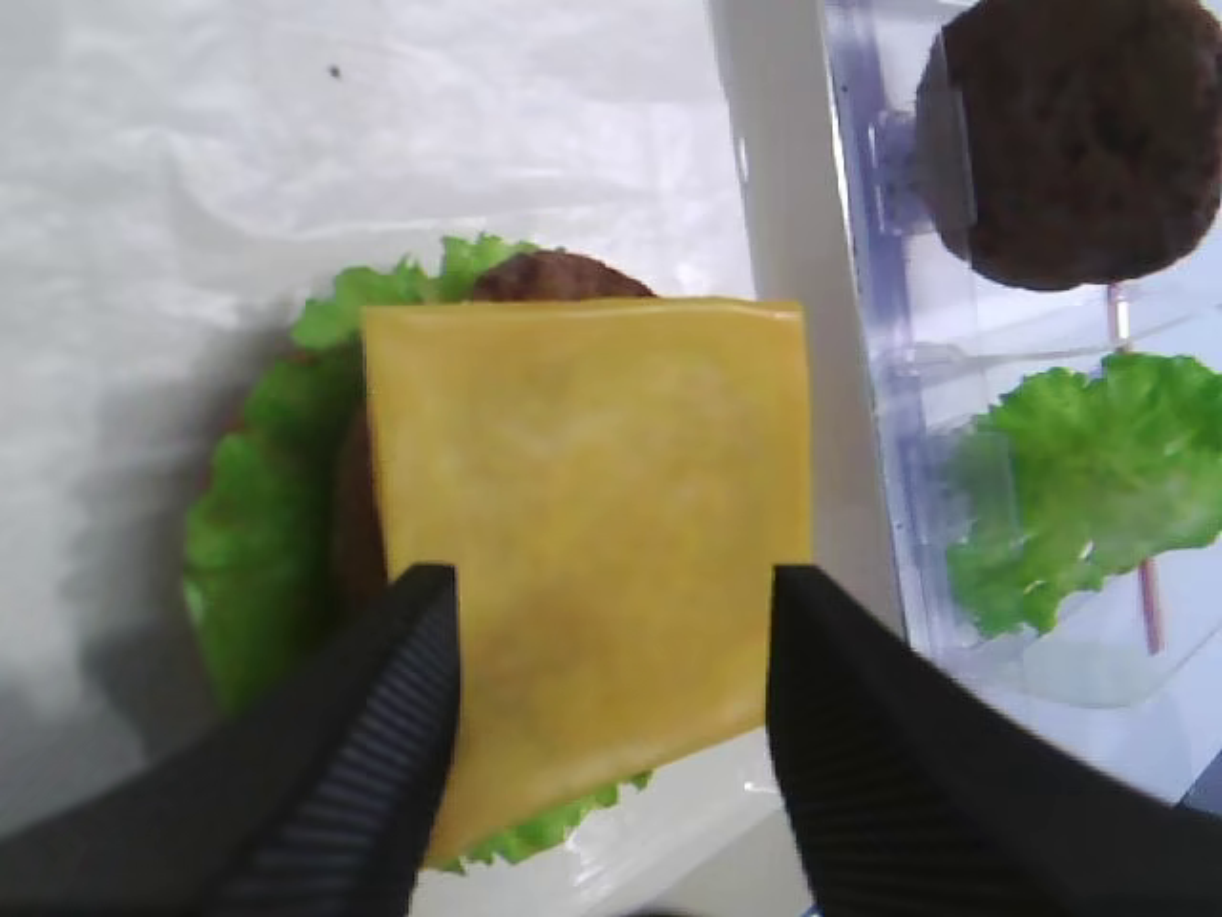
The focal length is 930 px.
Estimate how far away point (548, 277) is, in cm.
16.0
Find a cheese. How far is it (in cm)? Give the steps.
Pixel: (604, 457)
Edges: (581, 305), (618, 779)
Size in the image = sqrt((618 - 581)**2 + (779 - 305)**2) = 475 px
Physical size ~ 8.1 cm
Depth = focal length * physical size / size in the image = 930 * 8.1 / 475 = 15.9 cm
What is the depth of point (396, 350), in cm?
13.9
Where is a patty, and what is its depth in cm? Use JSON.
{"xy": [537, 276], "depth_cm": 15.9}
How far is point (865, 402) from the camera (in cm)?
24.6
